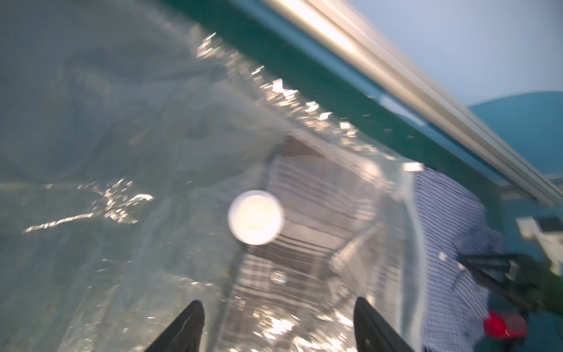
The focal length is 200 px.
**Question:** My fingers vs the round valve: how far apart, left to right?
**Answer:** Left: 0.027 m

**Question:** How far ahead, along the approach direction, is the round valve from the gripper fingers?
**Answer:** ~0.116 m

